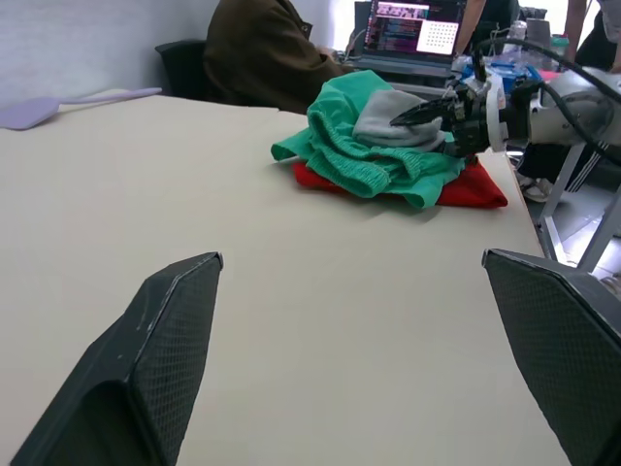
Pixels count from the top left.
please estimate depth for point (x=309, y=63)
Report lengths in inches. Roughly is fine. Depth: 37 in.
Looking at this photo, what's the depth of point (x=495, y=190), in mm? I'd estimate 436 mm.
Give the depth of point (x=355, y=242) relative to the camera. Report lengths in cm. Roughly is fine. Roughly 35 cm.
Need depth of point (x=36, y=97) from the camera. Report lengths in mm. 615 mm from the camera.
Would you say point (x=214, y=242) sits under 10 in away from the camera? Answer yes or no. No
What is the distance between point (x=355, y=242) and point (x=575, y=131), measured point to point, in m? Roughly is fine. Around 0.25 m, point to point.
